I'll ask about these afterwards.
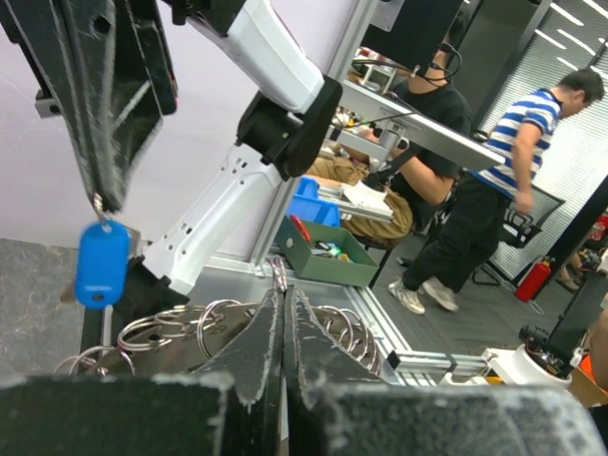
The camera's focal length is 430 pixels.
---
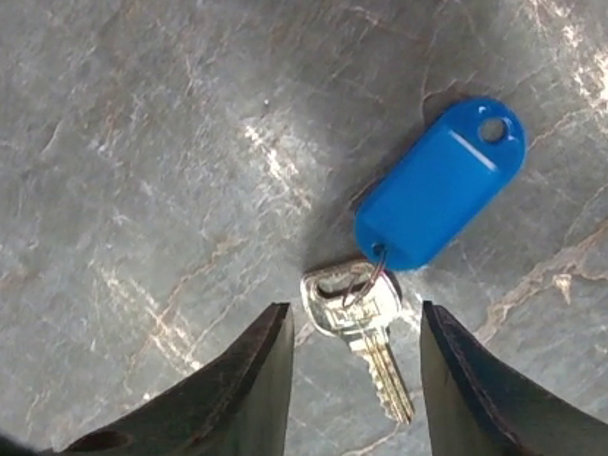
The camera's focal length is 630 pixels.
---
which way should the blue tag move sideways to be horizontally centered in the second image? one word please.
left
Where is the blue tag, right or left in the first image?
left
